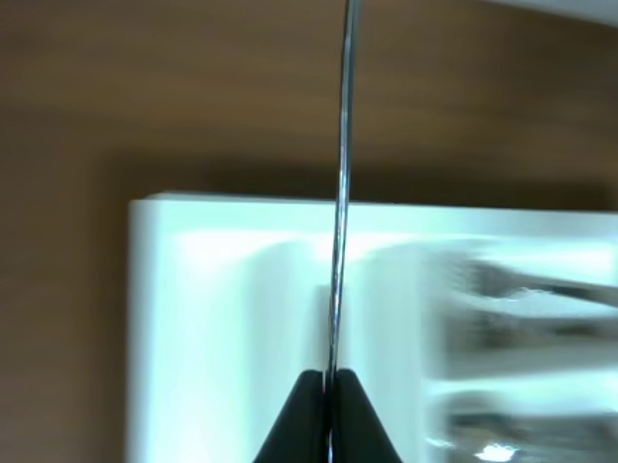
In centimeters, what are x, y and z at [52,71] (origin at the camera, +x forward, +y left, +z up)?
(31.5, 17.2, 10.8)

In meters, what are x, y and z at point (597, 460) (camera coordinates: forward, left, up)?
(0.358, -0.236, -0.188)

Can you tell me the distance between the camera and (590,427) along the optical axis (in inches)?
14.26

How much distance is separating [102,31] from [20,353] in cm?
22.1

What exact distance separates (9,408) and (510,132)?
1.374 ft

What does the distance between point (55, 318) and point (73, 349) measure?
0.074 feet

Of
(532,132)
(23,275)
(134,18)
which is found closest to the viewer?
(23,275)

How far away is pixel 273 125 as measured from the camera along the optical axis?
344 mm

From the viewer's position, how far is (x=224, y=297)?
0.316 metres

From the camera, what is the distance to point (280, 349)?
0.319m

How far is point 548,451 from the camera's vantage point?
0.348 metres

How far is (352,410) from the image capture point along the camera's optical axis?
0.242 ft

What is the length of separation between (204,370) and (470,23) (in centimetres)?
36.1

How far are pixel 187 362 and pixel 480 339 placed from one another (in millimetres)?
218

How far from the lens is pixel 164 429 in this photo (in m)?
0.259

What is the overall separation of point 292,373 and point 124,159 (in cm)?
18.6

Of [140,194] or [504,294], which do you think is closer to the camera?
[140,194]

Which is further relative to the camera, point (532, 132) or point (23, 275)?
point (532, 132)

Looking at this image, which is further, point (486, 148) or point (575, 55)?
point (575, 55)

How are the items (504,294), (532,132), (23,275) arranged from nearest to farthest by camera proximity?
(23,275)
(504,294)
(532,132)

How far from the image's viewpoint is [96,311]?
0.983 ft

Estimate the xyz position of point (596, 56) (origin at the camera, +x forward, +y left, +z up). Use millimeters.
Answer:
(424, -277, 169)

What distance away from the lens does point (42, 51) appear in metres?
0.315
